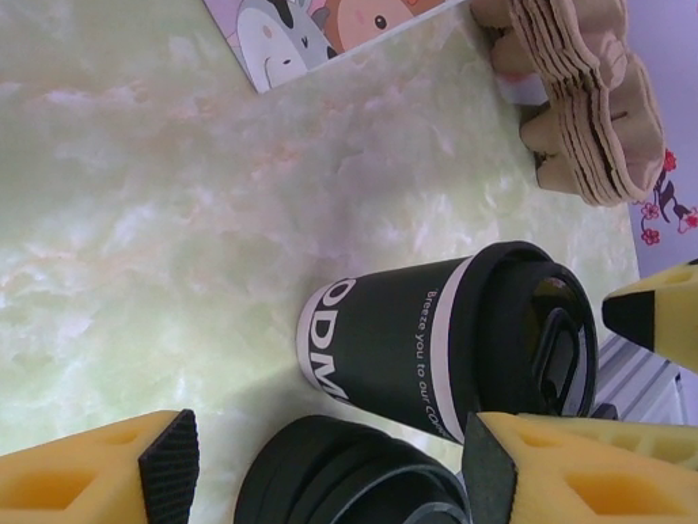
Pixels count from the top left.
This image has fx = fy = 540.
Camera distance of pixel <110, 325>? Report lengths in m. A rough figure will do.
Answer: ~0.21 m
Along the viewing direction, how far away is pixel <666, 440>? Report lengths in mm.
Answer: ~137 mm
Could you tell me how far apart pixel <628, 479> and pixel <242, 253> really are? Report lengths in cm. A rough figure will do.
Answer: ~20 cm
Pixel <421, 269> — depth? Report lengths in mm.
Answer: ~234 mm
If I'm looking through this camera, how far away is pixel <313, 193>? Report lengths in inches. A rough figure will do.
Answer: ~11 in
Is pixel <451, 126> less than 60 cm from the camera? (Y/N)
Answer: Y
